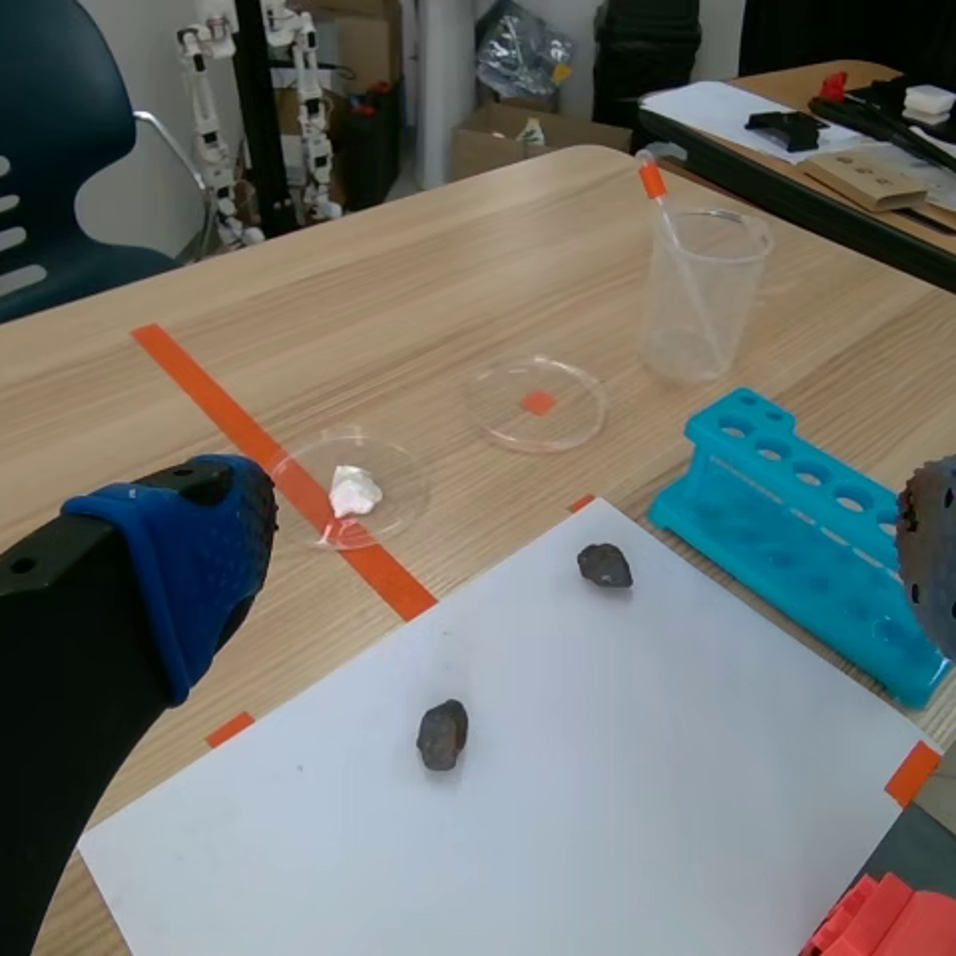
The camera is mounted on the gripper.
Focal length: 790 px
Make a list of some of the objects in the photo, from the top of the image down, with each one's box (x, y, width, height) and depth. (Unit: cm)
1. cardboard box: [333, 8, 69, 88], 234.6 cm
2. white paper sheet: [641, 82, 227, 81], 96.2 cm
3. cardboard box: [450, 104, 181, 75], 224.2 cm
4. plastic stirring stick: [635, 149, 88, 215], 49.1 cm
5. cardboard box: [801, 149, 125, 62], 80.5 cm
6. clear plastic cup: [641, 209, 132, 173], 47.2 cm
7. clear petri dish: [466, 355, 141, 99], 51.0 cm
8. blue test tube rack: [649, 388, 301, 319], 40.9 cm
9. clear petri dish: [271, 426, 157, 124], 45.7 cm
10. white crumpled piece: [329, 466, 53, 52], 42.4 cm
11. white paper sheet: [82, 502, 838, 454], 33.9 cm
12. dark gray rock: [578, 544, 55, 44], 39.5 cm
13. dark gray rock: [416, 699, 52, 72], 32.0 cm

